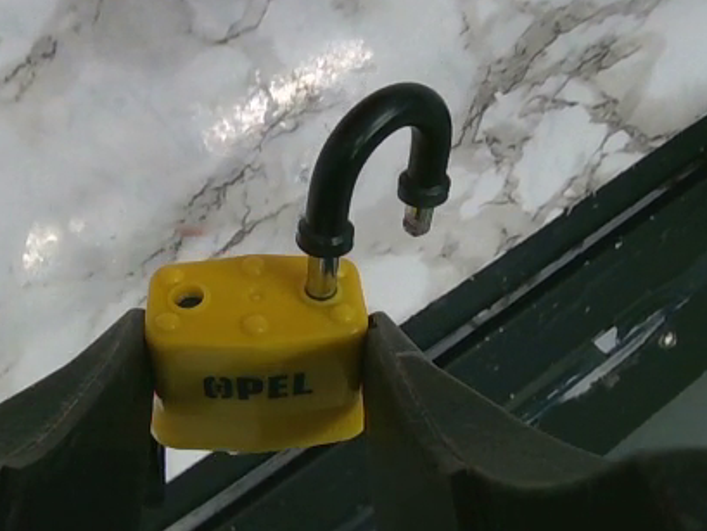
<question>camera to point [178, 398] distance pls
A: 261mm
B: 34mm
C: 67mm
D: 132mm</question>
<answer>D</answer>
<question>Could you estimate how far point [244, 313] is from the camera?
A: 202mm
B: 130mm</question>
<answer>B</answer>
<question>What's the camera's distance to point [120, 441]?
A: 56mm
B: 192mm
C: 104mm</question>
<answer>C</answer>
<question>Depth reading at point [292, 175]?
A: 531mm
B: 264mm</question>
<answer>B</answer>
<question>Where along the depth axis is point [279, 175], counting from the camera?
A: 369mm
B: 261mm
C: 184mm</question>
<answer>B</answer>
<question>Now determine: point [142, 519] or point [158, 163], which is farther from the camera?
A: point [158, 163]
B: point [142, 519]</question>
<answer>B</answer>
